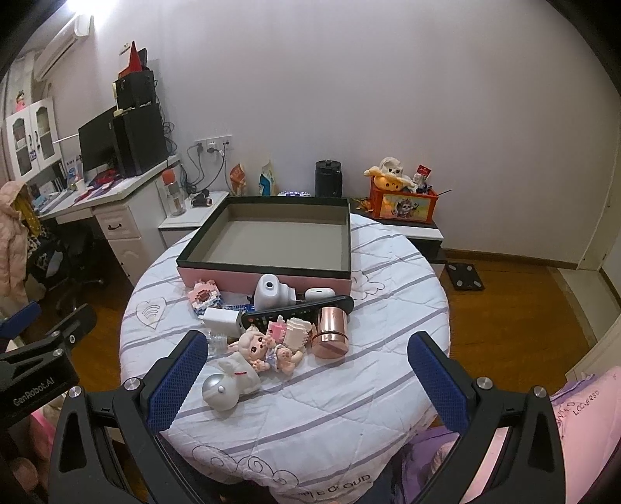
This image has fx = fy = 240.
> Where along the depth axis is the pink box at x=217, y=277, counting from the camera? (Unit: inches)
About 14.3 inches.
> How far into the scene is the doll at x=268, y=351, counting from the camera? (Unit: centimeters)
Maybe 26.9 centimeters.
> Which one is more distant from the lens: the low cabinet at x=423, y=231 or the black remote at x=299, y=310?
The low cabinet lies farther out.
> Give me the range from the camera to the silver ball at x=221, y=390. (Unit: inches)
Close to 8.5 inches.
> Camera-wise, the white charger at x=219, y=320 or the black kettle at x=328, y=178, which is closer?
The white charger is the nearer one.
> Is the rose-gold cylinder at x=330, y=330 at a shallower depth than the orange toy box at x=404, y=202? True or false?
True
